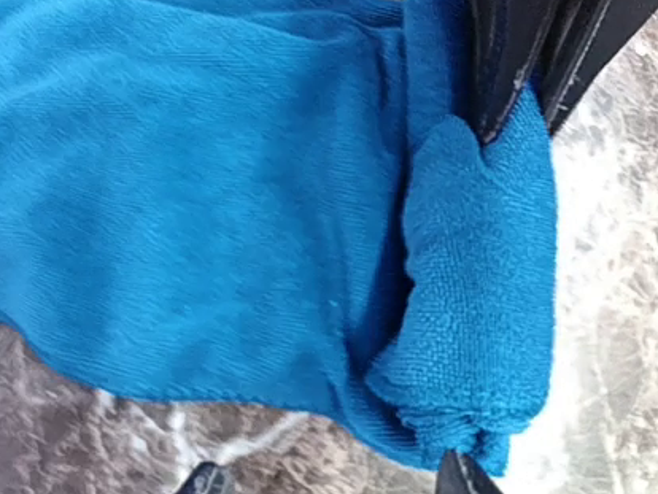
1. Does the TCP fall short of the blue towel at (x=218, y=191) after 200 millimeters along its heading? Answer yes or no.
No
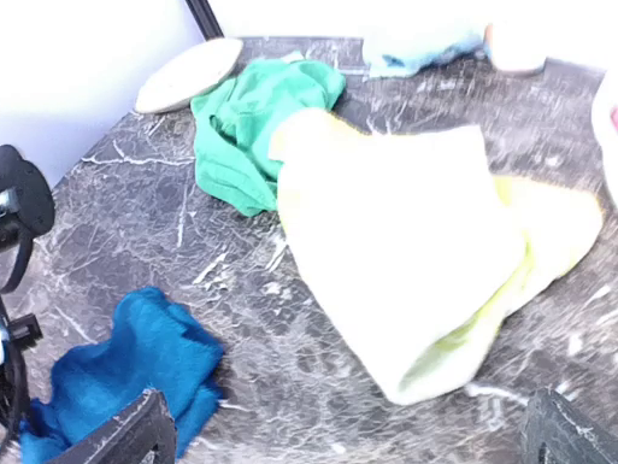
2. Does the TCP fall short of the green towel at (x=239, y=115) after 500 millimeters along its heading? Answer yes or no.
No
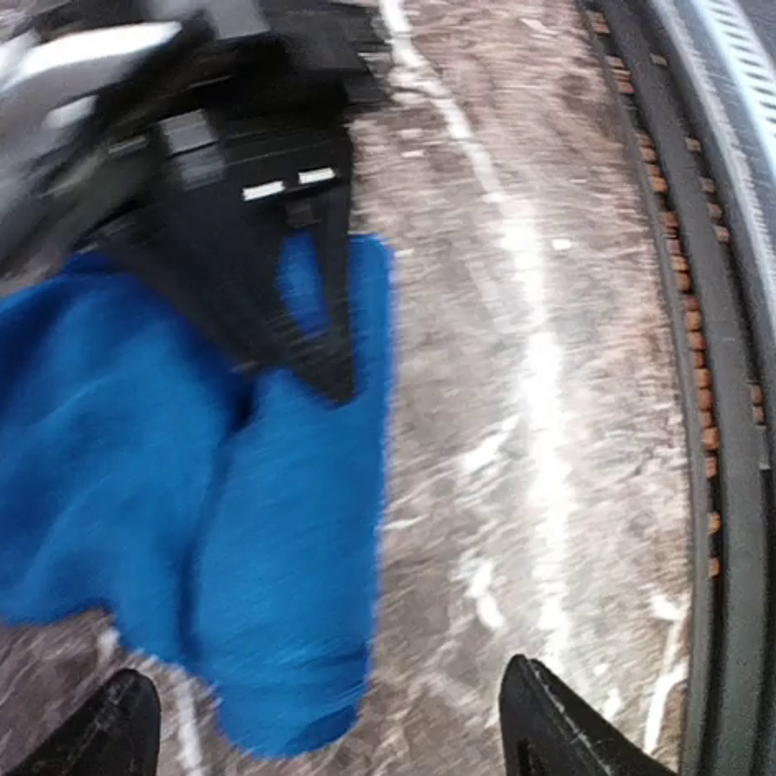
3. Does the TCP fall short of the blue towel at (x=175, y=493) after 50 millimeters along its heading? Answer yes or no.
Yes
